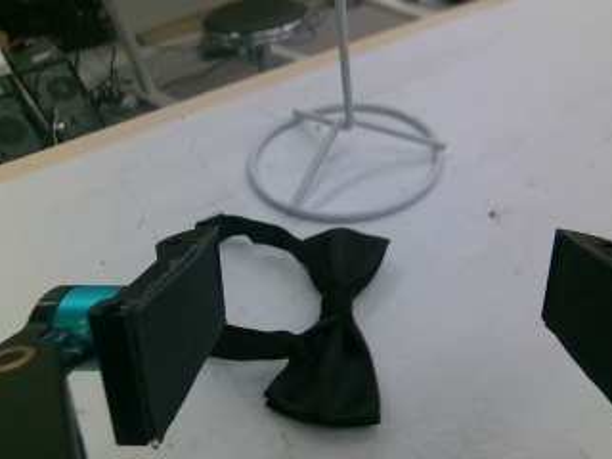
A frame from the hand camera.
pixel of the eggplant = eggplant not found
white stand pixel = (347, 159)
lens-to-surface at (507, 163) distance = 0.271 m
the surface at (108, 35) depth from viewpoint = 2.402 m
